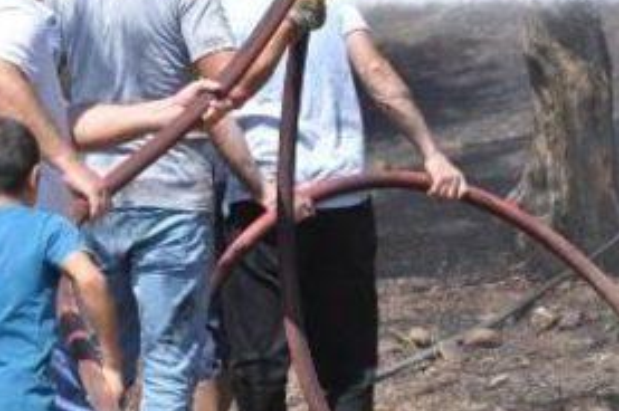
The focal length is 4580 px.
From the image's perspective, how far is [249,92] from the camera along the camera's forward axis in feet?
34.1

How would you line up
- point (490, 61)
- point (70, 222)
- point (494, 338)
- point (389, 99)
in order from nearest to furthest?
point (70, 222) < point (389, 99) < point (494, 338) < point (490, 61)

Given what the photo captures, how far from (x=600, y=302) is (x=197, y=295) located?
560 centimetres

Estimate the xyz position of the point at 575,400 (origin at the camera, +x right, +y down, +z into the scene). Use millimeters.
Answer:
(825, 607, 14225)

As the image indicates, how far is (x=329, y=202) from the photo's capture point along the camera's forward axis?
11640 millimetres

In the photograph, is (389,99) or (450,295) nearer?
(389,99)

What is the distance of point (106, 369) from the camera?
923 centimetres

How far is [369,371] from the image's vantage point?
11.9 metres

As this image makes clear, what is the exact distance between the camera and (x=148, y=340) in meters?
10.7

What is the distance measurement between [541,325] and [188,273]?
5374 mm

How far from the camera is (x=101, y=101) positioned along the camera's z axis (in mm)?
10834

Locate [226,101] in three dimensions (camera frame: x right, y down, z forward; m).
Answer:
(-0.18, -0.23, 10.13)

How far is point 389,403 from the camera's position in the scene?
48.7 feet

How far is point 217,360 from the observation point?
40.8ft

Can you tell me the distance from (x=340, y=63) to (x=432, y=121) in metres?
12.0

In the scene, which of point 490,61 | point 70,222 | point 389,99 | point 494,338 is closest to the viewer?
point 70,222

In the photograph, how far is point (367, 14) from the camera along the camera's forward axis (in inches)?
1158

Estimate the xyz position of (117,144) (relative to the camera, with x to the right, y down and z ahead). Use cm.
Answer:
(-45, -14, 1070)

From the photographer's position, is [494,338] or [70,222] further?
[494,338]

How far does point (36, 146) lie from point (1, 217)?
0.29 metres

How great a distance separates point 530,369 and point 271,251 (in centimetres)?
348

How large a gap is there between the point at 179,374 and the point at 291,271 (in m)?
0.48

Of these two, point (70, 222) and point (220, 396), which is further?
point (220, 396)
